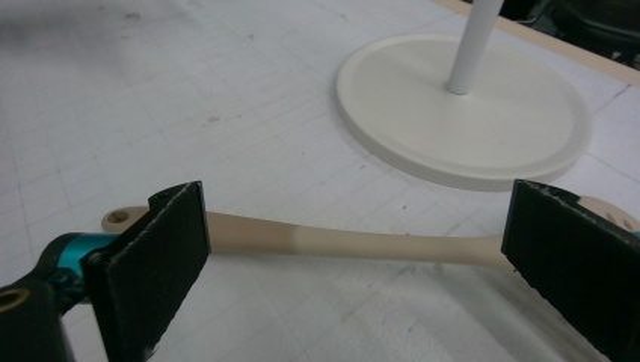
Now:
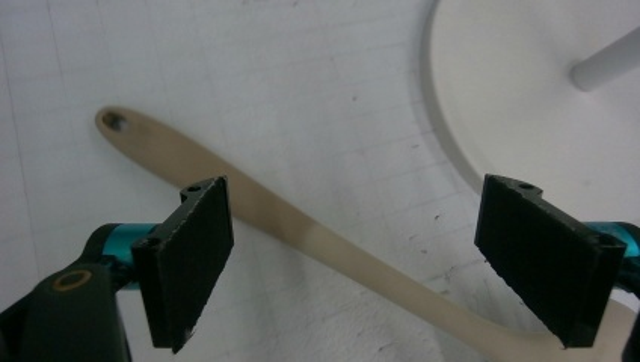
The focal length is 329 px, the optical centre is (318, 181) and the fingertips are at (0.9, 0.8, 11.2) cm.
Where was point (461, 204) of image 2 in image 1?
[419, 191]
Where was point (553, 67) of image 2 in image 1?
[431, 88]
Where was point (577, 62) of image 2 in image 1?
[444, 82]
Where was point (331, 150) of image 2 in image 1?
[298, 189]
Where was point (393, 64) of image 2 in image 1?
[322, 125]
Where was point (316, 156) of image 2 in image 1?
[288, 197]
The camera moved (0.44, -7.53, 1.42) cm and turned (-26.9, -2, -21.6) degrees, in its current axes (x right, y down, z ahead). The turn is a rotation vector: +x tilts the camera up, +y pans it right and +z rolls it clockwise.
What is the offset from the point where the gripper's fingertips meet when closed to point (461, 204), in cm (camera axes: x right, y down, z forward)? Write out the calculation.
Match in image 1: (419, 191)
Lens distortion: small
Without the rotation = (419, 191) rotated by (26.9, 2, 21.6) degrees = (458, 74)
Disparity in y = 74 - 204 = -130 px
Pixels from centre = 74 - 181 = -107 px
Depth = (focal length × move down - pixels from centre × move ahead) / disparity = (329 × (-7.53) - (-107) × 1.42) / (-130) = (-2477.37 - (-151.94)) / (-130) = -2325.43 / (-130) = 17.9 cm
Right of the camera = (x - centre x) × depth / focal length = (461 - 318) × 17.9 / 329 = 7.8 cm
Down from the camera = (y - centre y) × depth / focal length = (204 - 181) × 17.9 / 329 = 1.3 cm
From the fingertips = (right, down, depth) - fingertips = (7.8, 1.3, 17.9) - (0.9, 0.8, 11.2) = (6.9, 0.5, 6.7) cm
Between the fingers? no
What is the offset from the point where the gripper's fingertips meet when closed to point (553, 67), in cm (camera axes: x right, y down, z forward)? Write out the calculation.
Match in image 1: (431, 88)
Lens distortion: small
Without the rotation = (431, 88) rotated by (26.9, 2, 21.6) degrees = (543, -47)
Disparity in y = -47 - 67 = -114 px
Pixels from centre = -47 - 181 = -228 px
Depth = (focal length × move down - pixels from centre × move ahead) / disparity = (329 × (-7.53) - (-228) × 1.42) / (-114) = (-2477.37 - (-323.76)) / (-114) = -2153.61 / (-114) = 18.9 cm
Right of the camera ≈ 13.7 cm
Down from the camera ≈ -6.7 cm
From the fingertips = (right, down, depth) - fingertips = (13.7, -6.7, 18.9) - (0.9, 0.8, 11.2) = (12.8, -7.5, 7.7) cm
Between the fingers? no
